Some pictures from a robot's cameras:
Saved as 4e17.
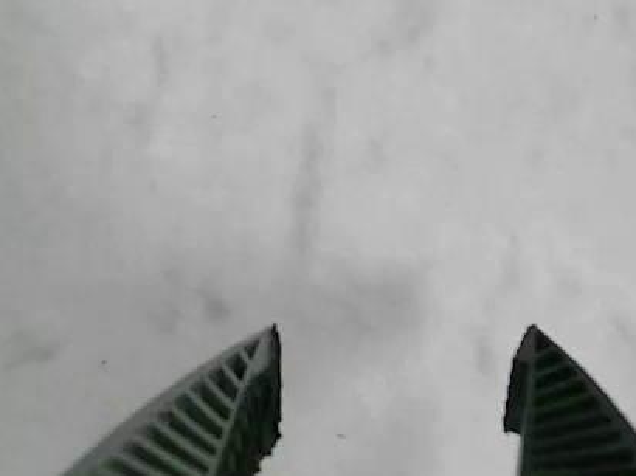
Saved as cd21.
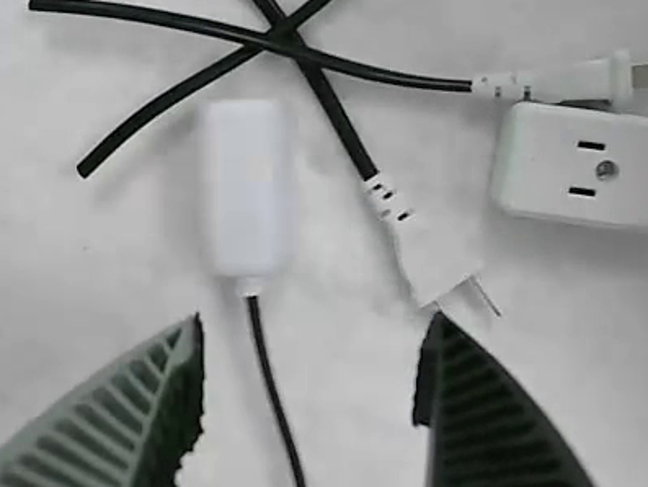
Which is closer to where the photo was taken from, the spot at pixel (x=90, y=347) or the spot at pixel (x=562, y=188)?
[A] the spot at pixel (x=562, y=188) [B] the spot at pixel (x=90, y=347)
A
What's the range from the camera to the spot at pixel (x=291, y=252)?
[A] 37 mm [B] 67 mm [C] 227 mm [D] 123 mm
C
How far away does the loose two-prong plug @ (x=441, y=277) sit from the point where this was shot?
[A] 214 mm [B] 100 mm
A
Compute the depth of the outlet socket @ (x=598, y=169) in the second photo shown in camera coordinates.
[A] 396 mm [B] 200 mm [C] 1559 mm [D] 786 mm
B
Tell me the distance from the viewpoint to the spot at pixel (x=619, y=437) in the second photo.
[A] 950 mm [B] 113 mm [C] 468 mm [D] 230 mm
D
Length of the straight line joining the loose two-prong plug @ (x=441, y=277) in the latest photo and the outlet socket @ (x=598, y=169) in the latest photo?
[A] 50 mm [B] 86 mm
A
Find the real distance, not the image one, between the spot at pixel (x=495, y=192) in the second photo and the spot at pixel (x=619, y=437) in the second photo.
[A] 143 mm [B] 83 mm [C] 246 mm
B
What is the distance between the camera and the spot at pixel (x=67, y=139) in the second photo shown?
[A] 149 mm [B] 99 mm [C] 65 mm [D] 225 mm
D
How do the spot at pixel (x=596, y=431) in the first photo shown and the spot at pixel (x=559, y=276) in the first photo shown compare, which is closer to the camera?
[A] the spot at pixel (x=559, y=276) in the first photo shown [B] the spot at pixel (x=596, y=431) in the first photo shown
B
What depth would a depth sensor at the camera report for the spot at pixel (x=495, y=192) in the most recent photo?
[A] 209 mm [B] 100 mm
A
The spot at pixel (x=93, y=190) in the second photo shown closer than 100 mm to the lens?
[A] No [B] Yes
A
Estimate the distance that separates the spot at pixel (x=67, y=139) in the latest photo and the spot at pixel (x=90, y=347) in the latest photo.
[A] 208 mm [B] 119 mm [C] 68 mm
C
